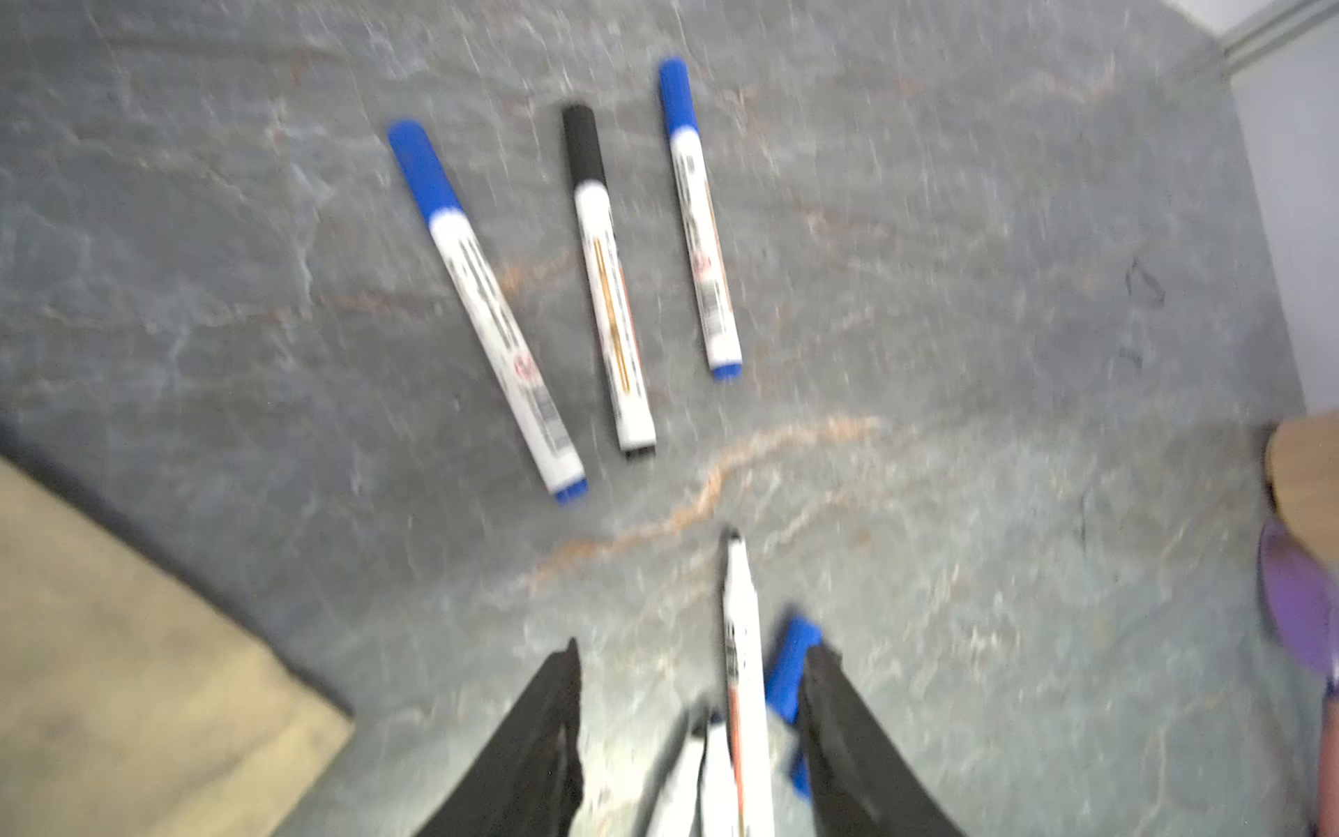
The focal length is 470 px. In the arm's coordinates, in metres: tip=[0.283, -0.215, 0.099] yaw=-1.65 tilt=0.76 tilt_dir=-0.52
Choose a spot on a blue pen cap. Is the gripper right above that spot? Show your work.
Blue pen cap: at (406, 134)
Where the gripper would land: (584, 610)
Offset right in the picture ≈ -0.070 m
Offset up in the picture ≈ 0.155 m
Picture right, in the arm's axes = (cos(yaw), sin(yaw)) = (cos(-1.65), sin(-1.65)) = (-0.079, -0.997)
Picture up, in the arm's axes = (-sin(yaw), cos(yaw)) = (0.997, -0.079)
Move = offset right · picture right + offset up · picture up = -0.070 · (-0.079, -0.997) + 0.155 · (0.997, -0.079) = (0.160, 0.058) m
Goal = tip + move = (0.283, -0.215) + (0.160, 0.058) = (0.443, -0.157) m
Distance to move = √(0.160² + 0.058²) = 0.170 m
Lined up (within 0.02 m)? 0.170 ≥ 0.02, so no
